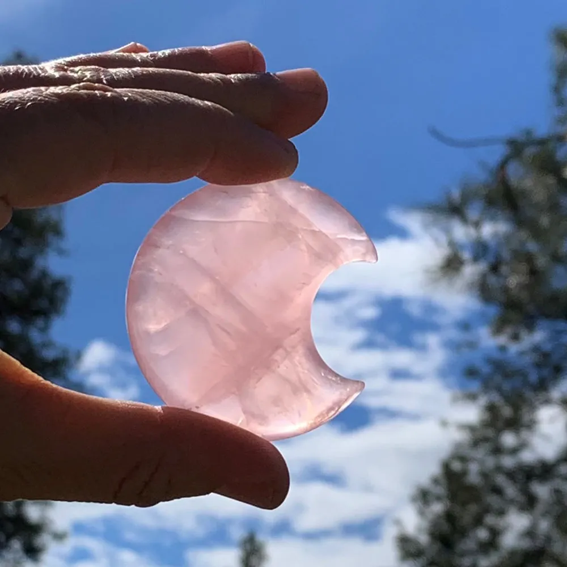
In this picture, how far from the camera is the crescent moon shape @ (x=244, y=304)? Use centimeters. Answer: Its depth is about 25.3 centimeters.
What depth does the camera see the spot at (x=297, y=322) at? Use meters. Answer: That's 0.260 meters.
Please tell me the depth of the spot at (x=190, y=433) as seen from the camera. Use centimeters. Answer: I'd say 23.4 centimeters.
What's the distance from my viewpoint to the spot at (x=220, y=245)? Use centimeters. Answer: The spot at (x=220, y=245) sits about 25.2 centimeters away.
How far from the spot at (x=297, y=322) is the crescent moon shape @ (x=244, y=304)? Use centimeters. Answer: Approximately 1.4 centimeters.
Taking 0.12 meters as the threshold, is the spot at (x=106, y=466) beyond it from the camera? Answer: yes
